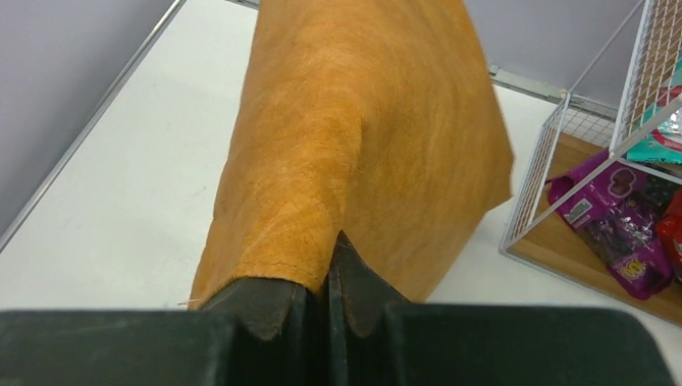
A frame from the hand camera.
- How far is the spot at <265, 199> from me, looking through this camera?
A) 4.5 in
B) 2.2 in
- A) 4.5 in
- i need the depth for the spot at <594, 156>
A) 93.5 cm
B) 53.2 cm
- B) 53.2 cm
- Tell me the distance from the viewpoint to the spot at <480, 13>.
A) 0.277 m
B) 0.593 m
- B) 0.593 m
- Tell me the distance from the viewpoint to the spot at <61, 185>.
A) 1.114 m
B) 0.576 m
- B) 0.576 m
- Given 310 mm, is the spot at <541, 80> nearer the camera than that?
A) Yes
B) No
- B) No
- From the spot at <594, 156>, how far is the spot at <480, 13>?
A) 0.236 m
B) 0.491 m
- A) 0.236 m
